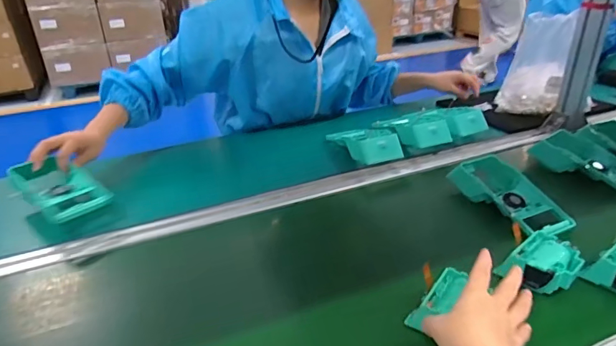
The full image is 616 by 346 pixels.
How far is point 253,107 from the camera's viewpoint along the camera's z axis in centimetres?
96.0

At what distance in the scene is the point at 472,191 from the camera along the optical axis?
2.254 feet

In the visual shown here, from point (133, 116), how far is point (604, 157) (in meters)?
0.892

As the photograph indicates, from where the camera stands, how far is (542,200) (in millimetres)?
661

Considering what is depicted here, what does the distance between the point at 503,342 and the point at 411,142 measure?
534mm

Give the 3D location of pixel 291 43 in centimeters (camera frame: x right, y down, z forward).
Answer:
(-3.5, -28.0, 92.6)

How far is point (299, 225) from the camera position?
880 mm

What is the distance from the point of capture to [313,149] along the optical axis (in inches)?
40.29

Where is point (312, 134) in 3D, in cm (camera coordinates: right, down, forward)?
(1.2, -9.5, 104.7)

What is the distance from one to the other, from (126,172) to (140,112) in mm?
126

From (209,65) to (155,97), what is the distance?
13.0 centimetres

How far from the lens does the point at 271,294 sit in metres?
0.901

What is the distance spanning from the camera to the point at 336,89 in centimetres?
100.7

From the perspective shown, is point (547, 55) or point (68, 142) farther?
point (547, 55)

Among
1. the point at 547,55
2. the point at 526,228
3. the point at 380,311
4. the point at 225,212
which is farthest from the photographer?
the point at 547,55

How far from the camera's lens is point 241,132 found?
101.3cm

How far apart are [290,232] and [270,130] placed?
10.88 inches

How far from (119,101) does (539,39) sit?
0.902 meters

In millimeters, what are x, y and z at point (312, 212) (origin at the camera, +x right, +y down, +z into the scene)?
(9, 81, 871)

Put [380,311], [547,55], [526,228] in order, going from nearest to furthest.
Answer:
[526,228], [380,311], [547,55]

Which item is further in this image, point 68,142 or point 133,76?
point 133,76

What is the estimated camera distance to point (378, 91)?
3.709ft

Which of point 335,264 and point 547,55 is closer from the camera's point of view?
point 335,264
